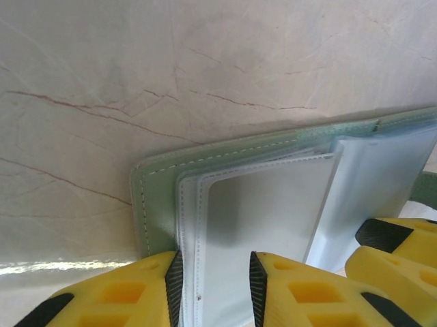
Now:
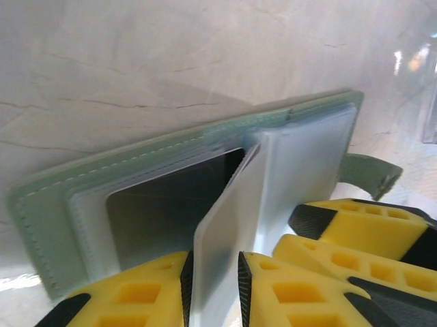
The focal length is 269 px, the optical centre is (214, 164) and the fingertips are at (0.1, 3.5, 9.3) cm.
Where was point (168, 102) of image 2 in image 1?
[273, 103]
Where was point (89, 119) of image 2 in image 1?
[207, 112]
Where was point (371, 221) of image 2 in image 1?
out of view
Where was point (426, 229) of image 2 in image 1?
out of view
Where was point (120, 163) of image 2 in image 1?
[223, 156]
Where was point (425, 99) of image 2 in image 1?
out of view
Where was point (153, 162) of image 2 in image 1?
[250, 158]
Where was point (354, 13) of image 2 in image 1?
out of view
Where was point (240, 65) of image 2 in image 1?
[341, 72]
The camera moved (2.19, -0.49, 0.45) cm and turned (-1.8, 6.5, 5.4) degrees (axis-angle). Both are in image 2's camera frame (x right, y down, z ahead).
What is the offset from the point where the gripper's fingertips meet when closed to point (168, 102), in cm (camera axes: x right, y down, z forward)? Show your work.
In image 1: (273, 103)
Lens distortion: small
Without the rotation = (273, 103) rotated by (1.8, -6.5, -5.4) degrees = (236, 91)
Shift in x = 236 - 168 = 68 px
Pixels from centre = 236 - 214 = 22 px
Depth = (focal length * move right - pixels from centre * move ahead) / shift = (269 * 2.19 - 22 * 0.45) / 68 = (589.11 - 9.9) / 68 = 579.21 / 68 = 8.5 cm
Right of the camera = (x - centre x) * depth / focal length = (168 - 214) * 8.5 / 269 = -1.5 cm
Down from the camera = (y - centre y) * depth / focal length = (102 - 164) * 8.5 / 269 = -2.0 cm
Offset = (right, down, depth) - fingertips = (-1.5, -2.0, 8.5) - (0.1, 3.5, 9.3) = (-1.6, -5.5, -0.8) cm
Between the fingers? no
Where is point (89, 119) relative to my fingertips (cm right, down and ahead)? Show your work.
In image 1: (207, 112)
Lens distortion: small
Without the rotation = (207, 112) rotated by (1.8, -6.5, -5.4) degrees = (171, 105)
Shift in x = 171 - 89 = 82 px
Pixels from centre = 171 - 214 = -43 px
Depth = (focal length * move right - pixels from centre * move ahead) / shift = (269 * 2.19 - (-43) * 0.45) / 82 = (589.11 - (-19.35)) / 82 = 608.46 / 82 = 7.4 cm
Right of the camera = (x - centre x) * depth / focal length = (89 - 214) * 7.4 / 269 = -3.4 cm
Down from the camera = (y - centre y) * depth / focal length = (119 - 164) * 7.4 / 269 = -1.2 cm
Offset = (right, down, depth) - fingertips = (-3.4, -1.2, 7.4) - (0.1, 3.5, 9.3) = (-3.5, -4.7, -1.9) cm
Between the fingers? no
